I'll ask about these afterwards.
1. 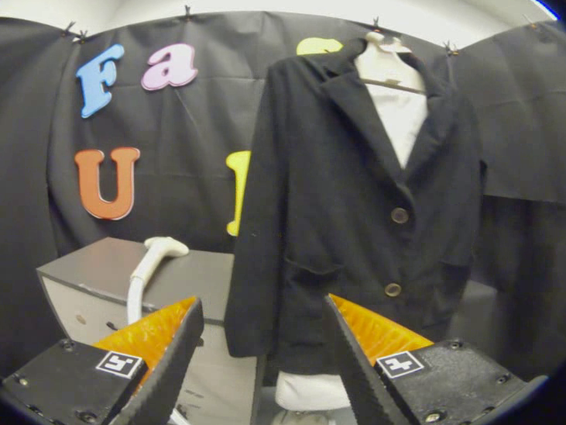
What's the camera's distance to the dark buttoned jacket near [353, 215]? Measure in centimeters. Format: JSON {"estimate_cm": 33.3}
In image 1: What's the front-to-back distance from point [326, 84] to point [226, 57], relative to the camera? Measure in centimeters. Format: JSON {"estimate_cm": 43.6}
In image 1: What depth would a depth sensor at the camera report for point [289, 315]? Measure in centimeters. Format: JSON {"estimate_cm": 34.5}
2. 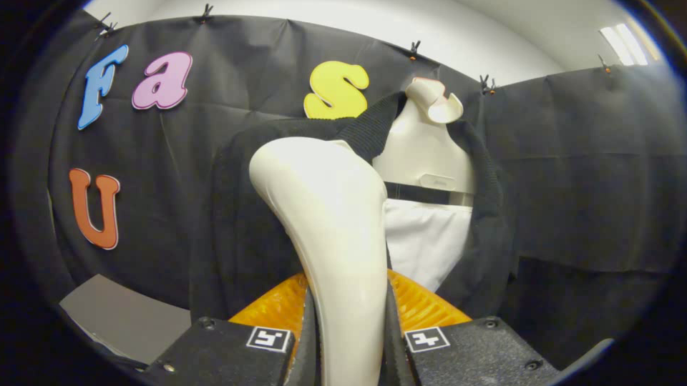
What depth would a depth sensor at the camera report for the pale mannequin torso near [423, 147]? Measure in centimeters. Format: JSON {"estimate_cm": 22.6}
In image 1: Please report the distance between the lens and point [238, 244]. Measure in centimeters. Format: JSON {"estimate_cm": 34.4}
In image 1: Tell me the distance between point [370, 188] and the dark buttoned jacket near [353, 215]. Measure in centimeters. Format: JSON {"estimate_cm": 4.9}
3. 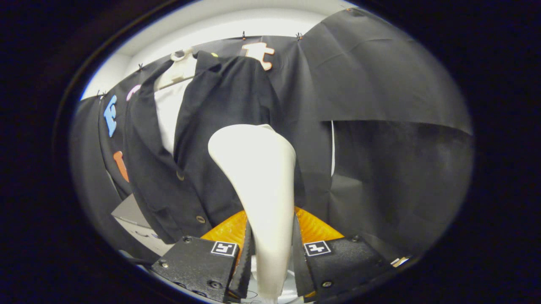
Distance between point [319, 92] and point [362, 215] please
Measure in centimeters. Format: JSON {"estimate_cm": 83.1}
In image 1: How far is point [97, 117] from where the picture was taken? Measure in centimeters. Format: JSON {"estimate_cm": 75.9}
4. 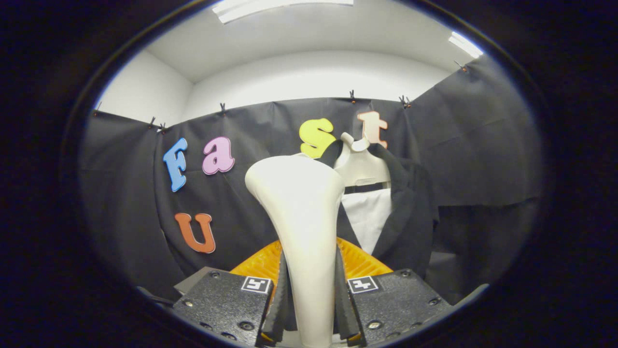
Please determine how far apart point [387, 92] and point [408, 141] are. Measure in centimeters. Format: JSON {"estimate_cm": 38.5}
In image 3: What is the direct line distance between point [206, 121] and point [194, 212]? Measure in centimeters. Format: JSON {"estimate_cm": 21.7}
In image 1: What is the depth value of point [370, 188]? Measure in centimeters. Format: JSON {"estimate_cm": 33.1}
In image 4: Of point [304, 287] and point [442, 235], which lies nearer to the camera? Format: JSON {"estimate": "point [304, 287]"}
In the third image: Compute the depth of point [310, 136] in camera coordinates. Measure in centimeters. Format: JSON {"estimate_cm": 73.1}
